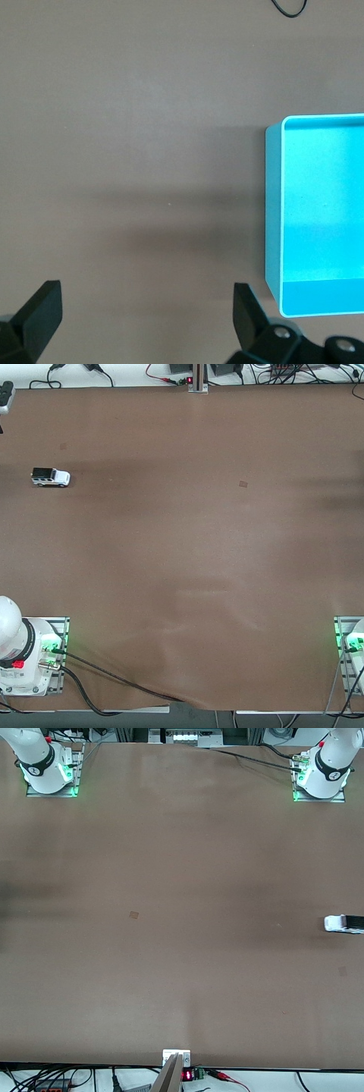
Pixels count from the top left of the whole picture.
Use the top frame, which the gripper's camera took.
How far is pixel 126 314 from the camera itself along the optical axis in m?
0.57

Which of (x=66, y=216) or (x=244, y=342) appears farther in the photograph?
(x=66, y=216)

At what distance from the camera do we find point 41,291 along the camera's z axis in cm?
13.3

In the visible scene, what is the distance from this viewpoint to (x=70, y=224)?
1.774ft

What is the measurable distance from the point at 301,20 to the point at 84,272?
1.983 feet

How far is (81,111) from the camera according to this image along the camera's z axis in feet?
1.69

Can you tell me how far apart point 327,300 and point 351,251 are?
0.387 feet

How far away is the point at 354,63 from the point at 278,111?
0.16 m

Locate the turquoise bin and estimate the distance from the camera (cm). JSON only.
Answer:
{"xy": [272, 212], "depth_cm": 50.6}

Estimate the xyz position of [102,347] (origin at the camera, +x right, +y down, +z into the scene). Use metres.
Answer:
(-0.160, 0.330, 0.575)

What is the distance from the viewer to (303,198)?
0.56 metres

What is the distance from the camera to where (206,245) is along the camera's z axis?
1.833 feet

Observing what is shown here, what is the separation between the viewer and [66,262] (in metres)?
0.55

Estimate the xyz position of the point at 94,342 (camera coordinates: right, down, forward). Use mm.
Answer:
(-175, 321, 574)

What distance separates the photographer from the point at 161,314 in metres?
0.57

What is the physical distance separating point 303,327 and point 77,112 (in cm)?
60.0
